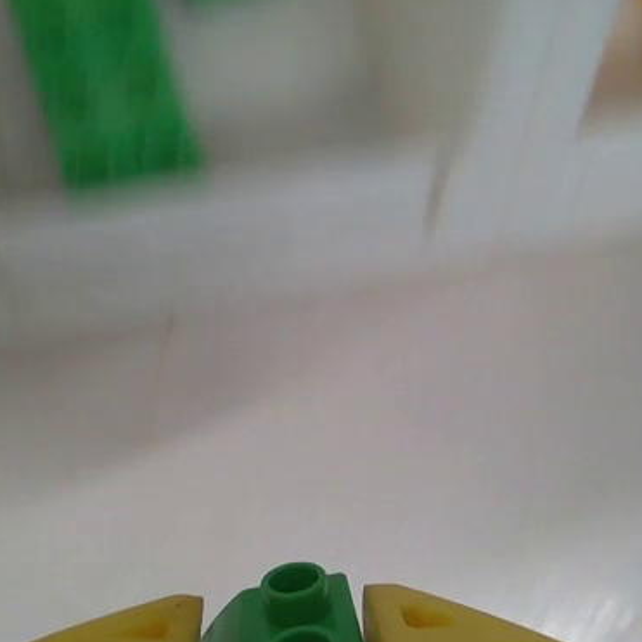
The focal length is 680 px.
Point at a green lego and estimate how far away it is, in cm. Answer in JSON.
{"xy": [83, 6], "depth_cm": 15.2}
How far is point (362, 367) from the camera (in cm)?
18.2
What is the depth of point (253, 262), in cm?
15.1
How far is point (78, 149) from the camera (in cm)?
15.1
